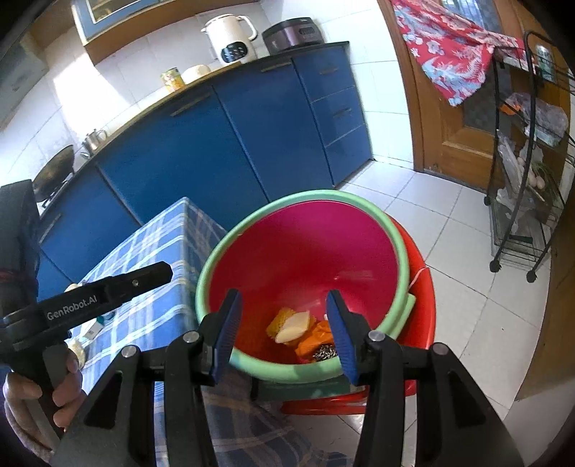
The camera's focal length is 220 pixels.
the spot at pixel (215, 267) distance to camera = 27.8 centimetres
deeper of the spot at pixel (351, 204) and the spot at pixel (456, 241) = the spot at pixel (456, 241)
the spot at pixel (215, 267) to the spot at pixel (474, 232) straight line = 99.0 centimetres
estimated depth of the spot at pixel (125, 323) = 23.6 centimetres
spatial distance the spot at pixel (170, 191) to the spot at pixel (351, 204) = 63.2 centimetres
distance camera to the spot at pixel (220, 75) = 59.1 centimetres
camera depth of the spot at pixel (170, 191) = 67.2 centimetres
